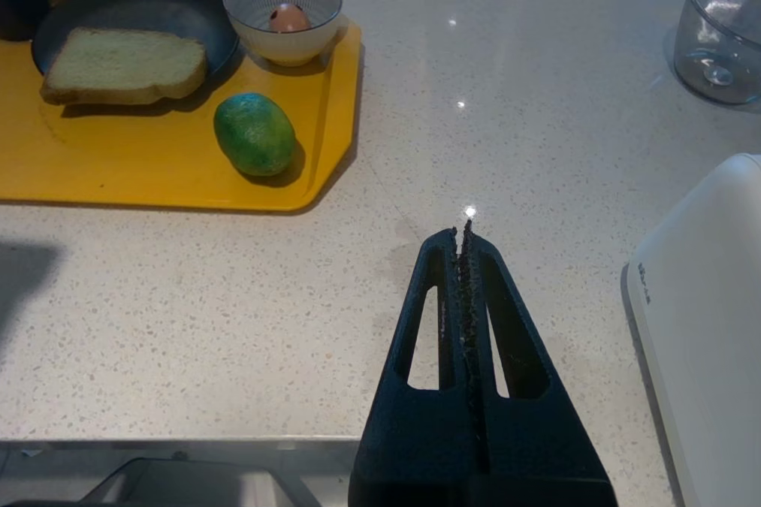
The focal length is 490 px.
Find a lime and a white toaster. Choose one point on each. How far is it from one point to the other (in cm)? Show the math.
Lime: pixel (252, 125), depth ≈ 38.9 cm
White toaster: pixel (756, 282), depth ≈ 25.3 cm
Gap in the image plane ≈ 33.1 cm
Depth gap = 38.9 - 25.3 = 13.6 cm
Straight-line distance = √(gap in the image plane² + depth gap²) = √(33.1² + 13.6²) = 35.8 cm
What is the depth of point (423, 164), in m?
0.445
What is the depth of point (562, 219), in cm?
42.1
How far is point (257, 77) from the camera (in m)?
0.499
